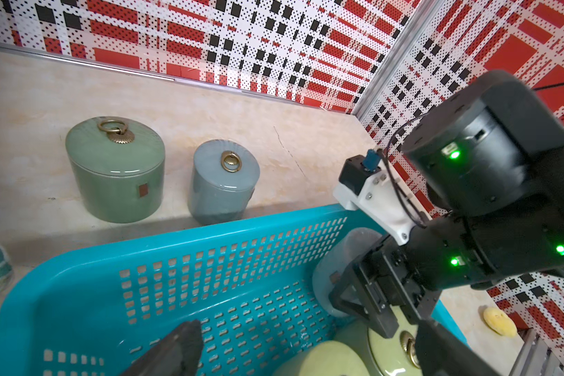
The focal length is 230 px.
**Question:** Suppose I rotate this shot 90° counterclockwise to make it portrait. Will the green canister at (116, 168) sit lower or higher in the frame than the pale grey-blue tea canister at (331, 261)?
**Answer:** Lower.

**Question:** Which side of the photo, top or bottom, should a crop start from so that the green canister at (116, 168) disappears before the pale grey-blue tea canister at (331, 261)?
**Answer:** Top.

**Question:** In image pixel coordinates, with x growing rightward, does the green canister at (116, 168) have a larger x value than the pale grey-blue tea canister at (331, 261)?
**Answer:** No.

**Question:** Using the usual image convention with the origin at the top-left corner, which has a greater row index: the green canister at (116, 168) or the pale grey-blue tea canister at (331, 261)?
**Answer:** The pale grey-blue tea canister.

